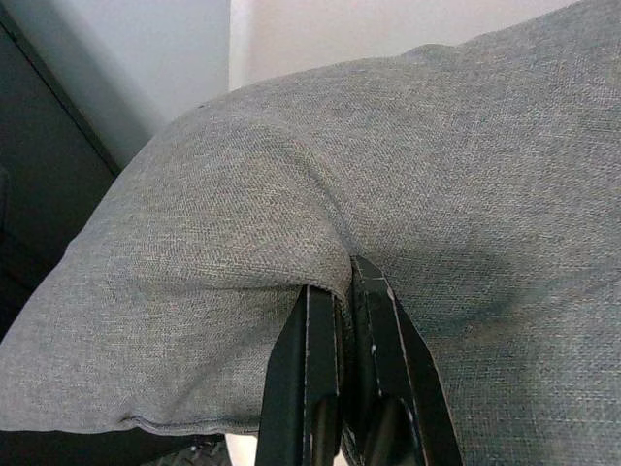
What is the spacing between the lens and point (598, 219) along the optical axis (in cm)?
10.4

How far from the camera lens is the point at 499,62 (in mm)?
128

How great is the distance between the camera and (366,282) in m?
0.089

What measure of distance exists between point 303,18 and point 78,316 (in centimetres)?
29.3

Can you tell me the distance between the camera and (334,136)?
0.123 meters

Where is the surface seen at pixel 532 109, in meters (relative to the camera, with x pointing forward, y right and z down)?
(0.115, 0.064, -0.036)

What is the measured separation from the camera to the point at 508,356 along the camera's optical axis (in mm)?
96

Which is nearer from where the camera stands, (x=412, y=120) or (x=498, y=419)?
(x=498, y=419)

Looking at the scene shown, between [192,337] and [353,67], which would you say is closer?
[192,337]

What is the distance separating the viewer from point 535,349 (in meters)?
0.095

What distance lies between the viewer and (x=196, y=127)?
0.441ft

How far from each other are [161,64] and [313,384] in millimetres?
558

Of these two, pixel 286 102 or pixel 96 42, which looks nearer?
pixel 286 102

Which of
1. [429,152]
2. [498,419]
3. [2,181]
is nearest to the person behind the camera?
[498,419]

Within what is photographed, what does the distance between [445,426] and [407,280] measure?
0.049 metres

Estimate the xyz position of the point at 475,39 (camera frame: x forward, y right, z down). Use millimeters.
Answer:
(145, 60, -71)

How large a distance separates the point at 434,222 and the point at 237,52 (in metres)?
0.288

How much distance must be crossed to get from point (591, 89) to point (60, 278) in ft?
0.554

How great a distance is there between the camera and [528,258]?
103 mm

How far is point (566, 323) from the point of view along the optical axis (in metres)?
0.096

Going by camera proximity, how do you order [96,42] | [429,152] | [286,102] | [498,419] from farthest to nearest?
[96,42] > [286,102] > [429,152] > [498,419]

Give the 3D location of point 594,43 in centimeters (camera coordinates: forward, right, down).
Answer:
(11.7, 8.4, -5.6)

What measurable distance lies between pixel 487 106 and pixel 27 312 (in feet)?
0.523
